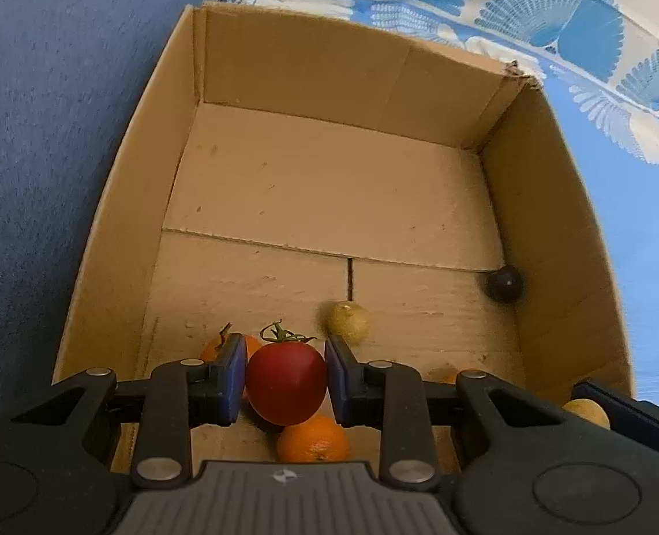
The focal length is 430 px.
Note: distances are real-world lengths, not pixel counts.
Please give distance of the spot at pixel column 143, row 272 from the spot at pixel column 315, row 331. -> 11.4 centimetres
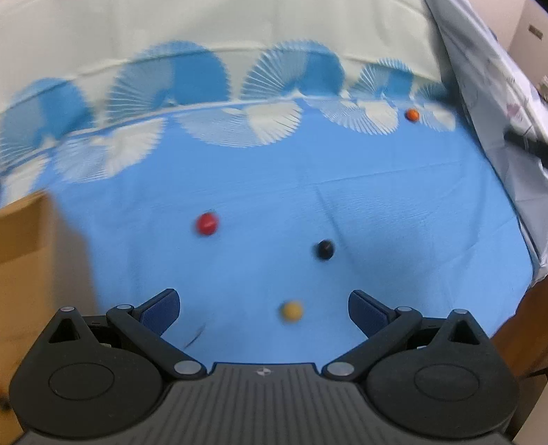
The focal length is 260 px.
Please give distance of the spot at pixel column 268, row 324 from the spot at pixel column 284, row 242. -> 11.8 centimetres
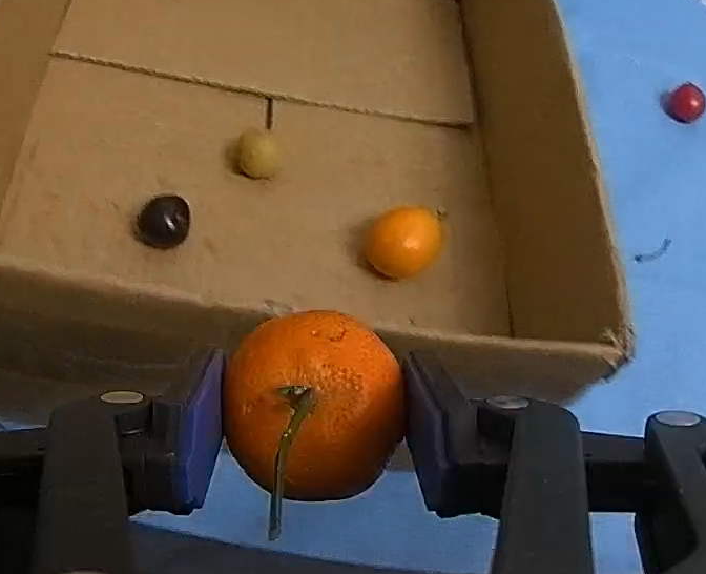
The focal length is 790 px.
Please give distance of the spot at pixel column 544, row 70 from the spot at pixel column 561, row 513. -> 35.9 centimetres
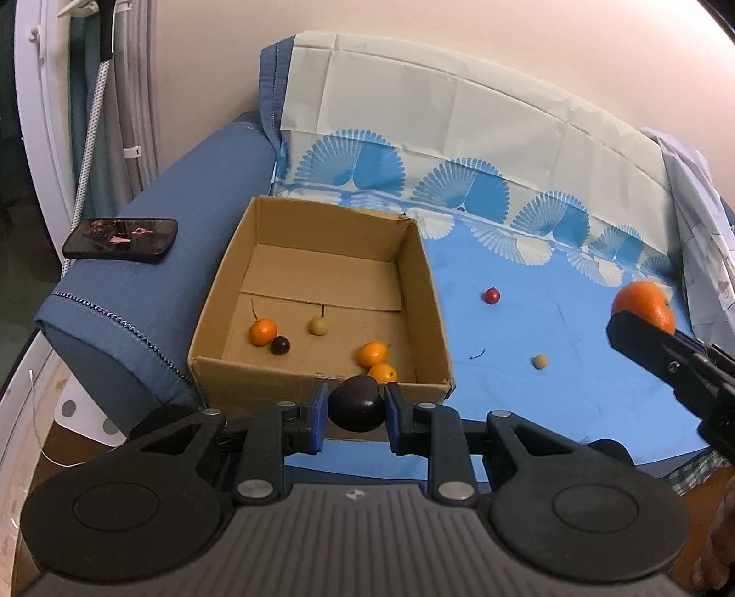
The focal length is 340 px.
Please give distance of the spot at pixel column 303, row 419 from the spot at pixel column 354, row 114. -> 77.2 centimetres
